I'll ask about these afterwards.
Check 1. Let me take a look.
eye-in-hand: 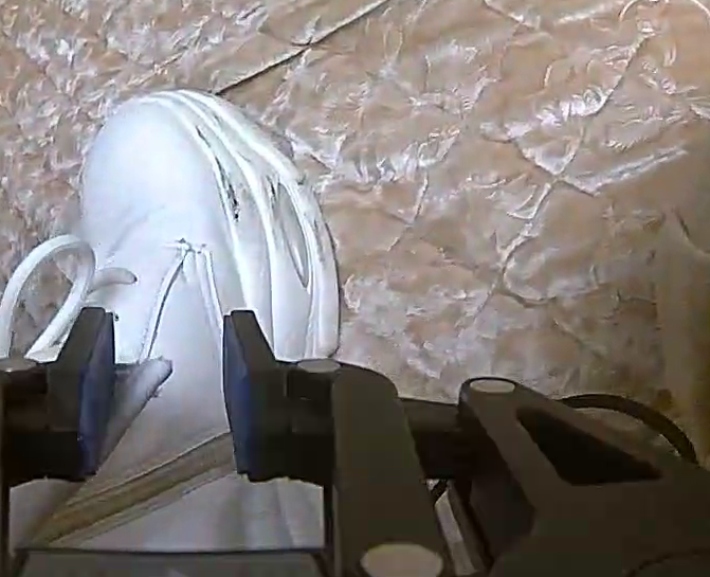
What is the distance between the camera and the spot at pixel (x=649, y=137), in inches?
Roughly 10.1 inches.

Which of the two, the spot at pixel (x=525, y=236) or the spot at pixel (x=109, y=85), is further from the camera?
It's the spot at pixel (x=109, y=85).

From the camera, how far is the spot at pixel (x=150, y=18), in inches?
It's roughly 15.9 inches from the lens.

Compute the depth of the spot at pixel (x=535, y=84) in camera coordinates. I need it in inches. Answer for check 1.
Close to 10.9 inches.

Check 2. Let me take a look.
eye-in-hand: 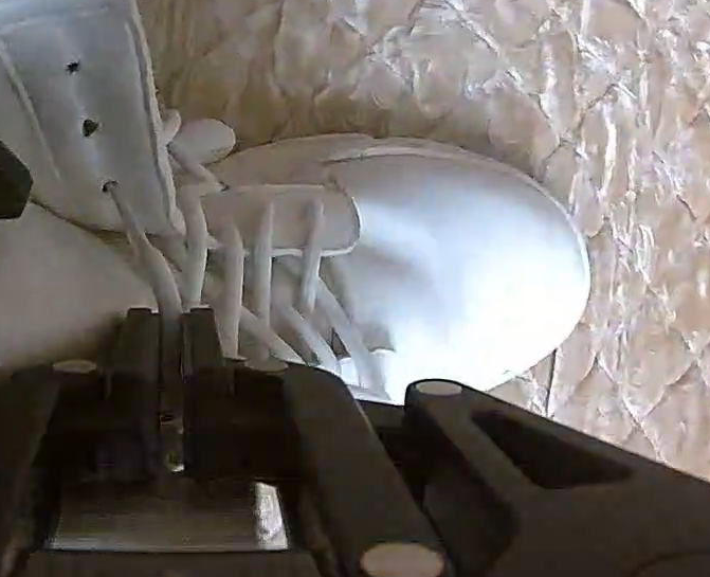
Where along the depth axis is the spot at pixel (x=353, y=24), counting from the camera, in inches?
13.1 inches from the camera.

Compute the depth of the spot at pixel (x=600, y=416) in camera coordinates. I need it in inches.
Depth: 14.4 inches.

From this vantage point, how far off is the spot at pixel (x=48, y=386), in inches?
Approximately 3.6 inches.

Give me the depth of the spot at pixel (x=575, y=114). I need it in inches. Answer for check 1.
About 10.5 inches.

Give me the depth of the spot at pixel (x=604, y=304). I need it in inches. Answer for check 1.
About 10.1 inches.

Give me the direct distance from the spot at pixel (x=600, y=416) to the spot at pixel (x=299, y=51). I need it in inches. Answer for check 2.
Close to 8.6 inches.

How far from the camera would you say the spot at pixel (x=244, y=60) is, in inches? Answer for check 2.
12.6 inches from the camera.

